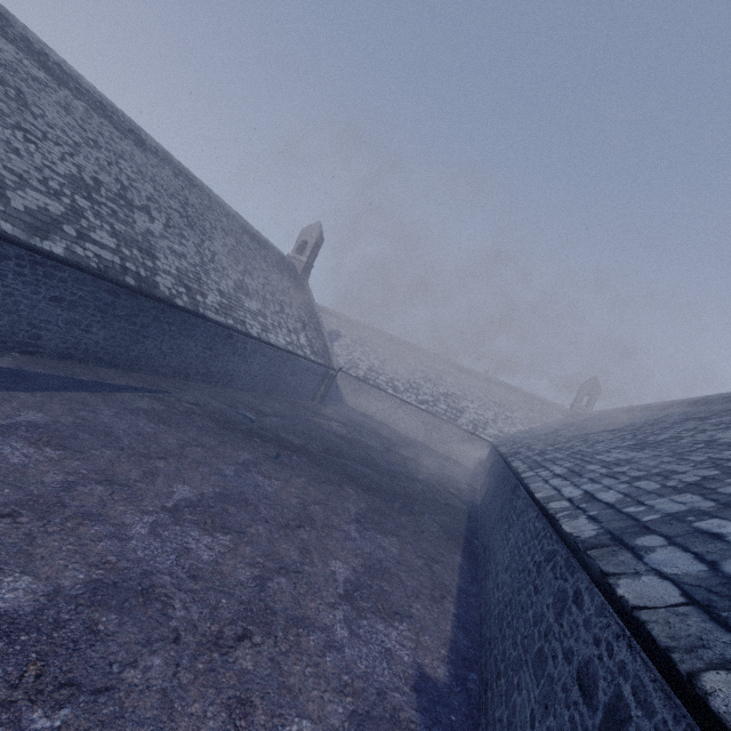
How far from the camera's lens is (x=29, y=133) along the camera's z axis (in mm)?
10547

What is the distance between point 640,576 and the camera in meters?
2.80

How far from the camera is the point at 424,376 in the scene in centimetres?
3850

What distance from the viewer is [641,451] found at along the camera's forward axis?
7.63 meters

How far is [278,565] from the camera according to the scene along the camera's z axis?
20.1 ft

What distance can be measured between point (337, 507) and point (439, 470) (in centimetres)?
1494

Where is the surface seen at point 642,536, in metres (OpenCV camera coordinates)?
(2.68, 1.65, 3.54)

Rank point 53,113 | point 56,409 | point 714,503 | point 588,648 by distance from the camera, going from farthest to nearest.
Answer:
point 53,113, point 56,409, point 714,503, point 588,648

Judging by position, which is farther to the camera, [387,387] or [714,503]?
[387,387]

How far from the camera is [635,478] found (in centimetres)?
573

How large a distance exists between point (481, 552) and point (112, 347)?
13480mm

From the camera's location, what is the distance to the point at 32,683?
10.0 feet

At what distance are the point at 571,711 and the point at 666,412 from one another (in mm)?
17655

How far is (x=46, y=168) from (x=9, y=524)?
1090cm

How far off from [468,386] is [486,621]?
32415 mm

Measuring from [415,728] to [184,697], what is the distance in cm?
270

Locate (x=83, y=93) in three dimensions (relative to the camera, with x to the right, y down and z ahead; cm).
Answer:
(-1057, -1022, 1372)

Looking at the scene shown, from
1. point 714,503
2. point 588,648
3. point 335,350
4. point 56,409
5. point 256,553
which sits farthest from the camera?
point 335,350

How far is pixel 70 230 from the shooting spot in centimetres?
1037

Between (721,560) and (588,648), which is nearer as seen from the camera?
(721,560)

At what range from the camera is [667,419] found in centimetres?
1241

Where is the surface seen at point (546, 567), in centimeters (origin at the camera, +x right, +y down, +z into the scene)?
(246, 274, 498)

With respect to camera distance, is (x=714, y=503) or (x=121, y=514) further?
(x=121, y=514)
